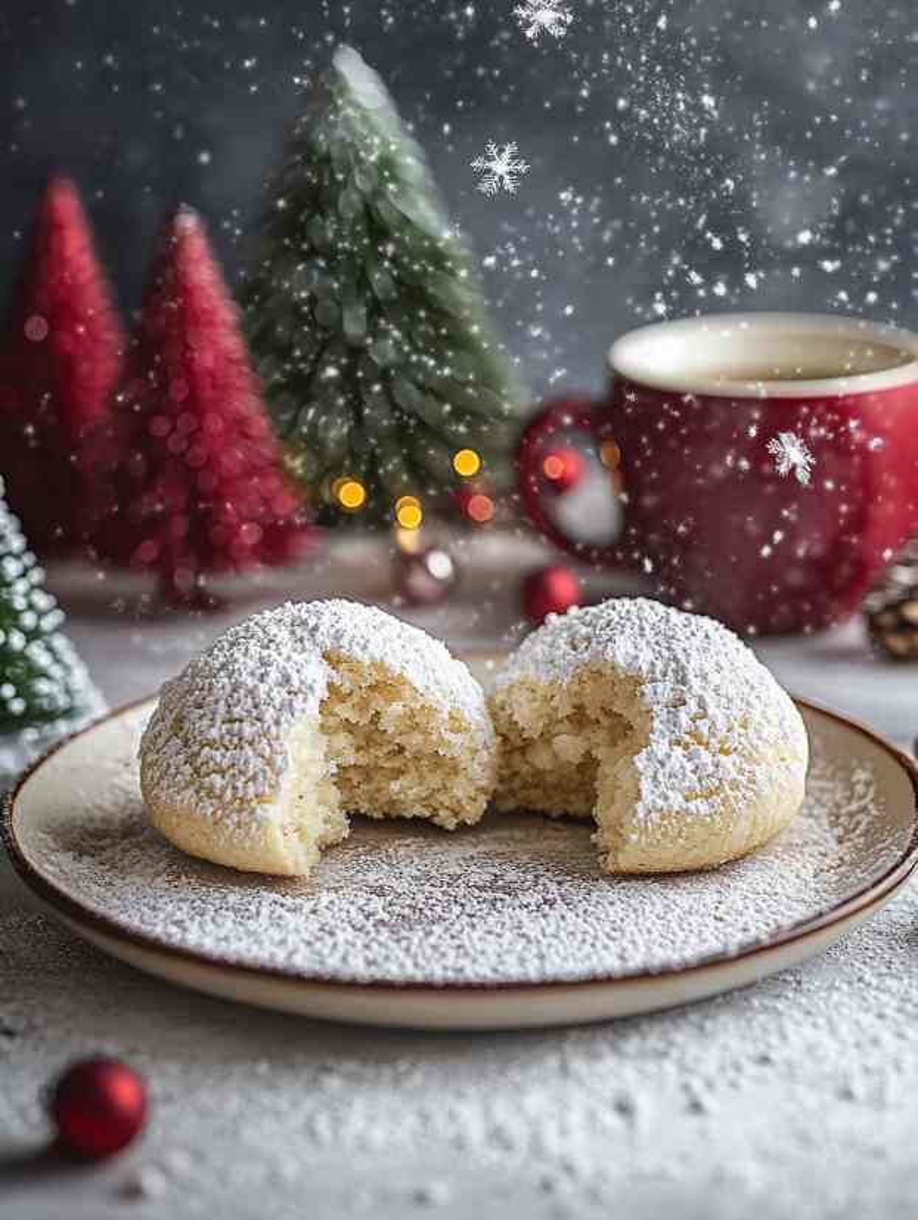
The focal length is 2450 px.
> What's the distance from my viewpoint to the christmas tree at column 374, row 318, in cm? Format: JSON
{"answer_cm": 63.4}
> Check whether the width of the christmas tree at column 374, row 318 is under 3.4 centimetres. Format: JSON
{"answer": false}
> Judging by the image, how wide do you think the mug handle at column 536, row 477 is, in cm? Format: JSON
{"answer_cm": 2.5}
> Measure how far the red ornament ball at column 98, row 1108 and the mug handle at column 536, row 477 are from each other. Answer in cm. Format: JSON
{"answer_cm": 25.9}
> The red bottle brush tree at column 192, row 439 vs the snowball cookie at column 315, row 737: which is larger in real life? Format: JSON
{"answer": "red bottle brush tree"}
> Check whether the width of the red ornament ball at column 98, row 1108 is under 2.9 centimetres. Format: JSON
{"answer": true}
